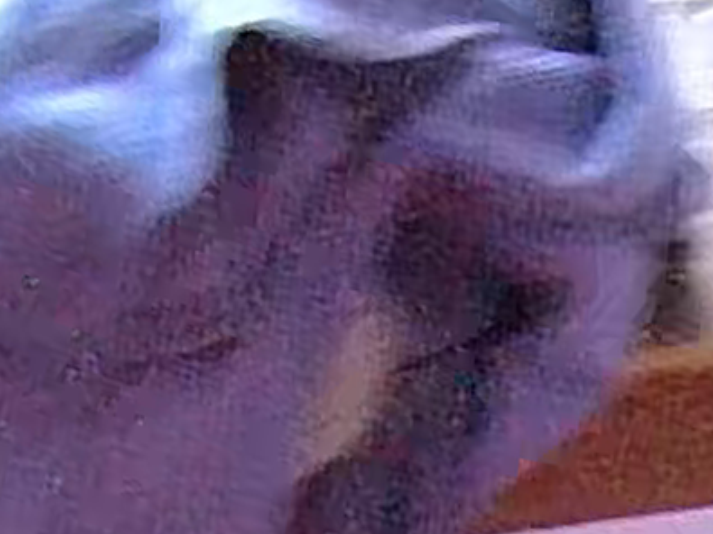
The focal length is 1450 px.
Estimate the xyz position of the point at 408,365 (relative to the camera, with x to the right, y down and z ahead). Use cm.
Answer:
(0.8, 1.5, 21.8)

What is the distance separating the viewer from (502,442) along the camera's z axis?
229 millimetres

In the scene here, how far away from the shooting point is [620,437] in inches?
9.36

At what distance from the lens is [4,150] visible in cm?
20.0

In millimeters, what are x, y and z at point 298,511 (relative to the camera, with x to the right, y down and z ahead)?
(-9, 37, 215)

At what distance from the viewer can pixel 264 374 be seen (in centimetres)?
20.6

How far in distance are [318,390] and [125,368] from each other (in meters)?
0.029

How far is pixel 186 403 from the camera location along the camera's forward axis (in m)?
0.203

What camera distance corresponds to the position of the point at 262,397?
0.207 meters

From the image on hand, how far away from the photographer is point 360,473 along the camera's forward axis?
21.9 cm

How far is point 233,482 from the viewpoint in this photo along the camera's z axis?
8.22 inches

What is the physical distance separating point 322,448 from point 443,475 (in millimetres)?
23

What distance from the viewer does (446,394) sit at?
0.223m

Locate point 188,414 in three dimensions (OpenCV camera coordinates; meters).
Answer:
(-0.024, 0.021, 0.203)
